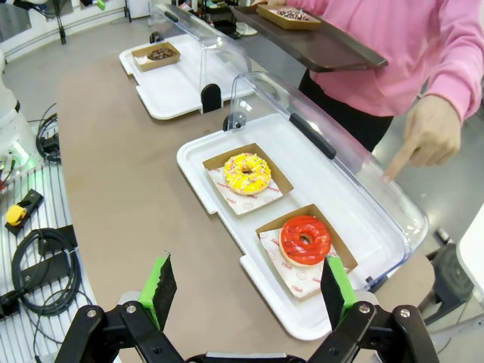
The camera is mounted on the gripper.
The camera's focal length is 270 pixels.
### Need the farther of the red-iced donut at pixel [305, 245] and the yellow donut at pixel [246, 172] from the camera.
the yellow donut

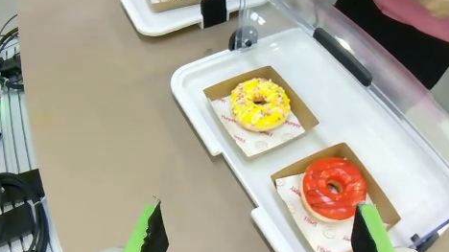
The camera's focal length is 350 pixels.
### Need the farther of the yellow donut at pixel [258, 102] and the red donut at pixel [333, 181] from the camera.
the yellow donut

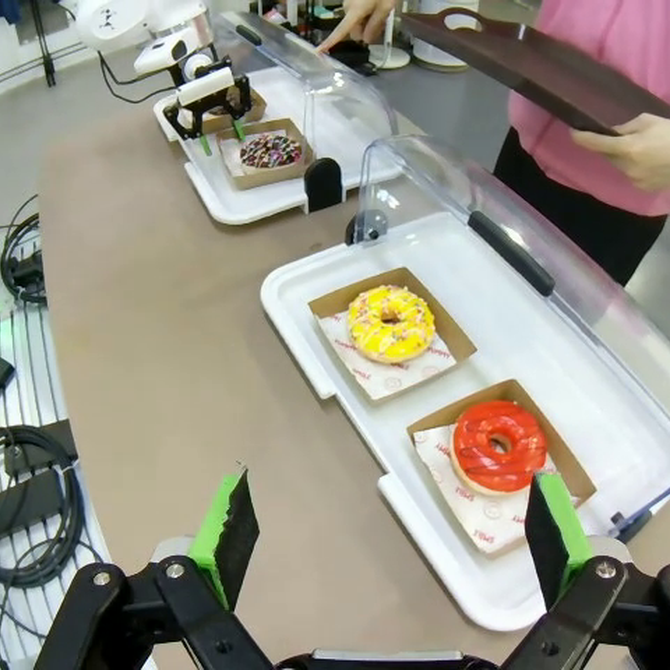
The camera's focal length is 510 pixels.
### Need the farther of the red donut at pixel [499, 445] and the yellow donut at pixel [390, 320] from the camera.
the yellow donut

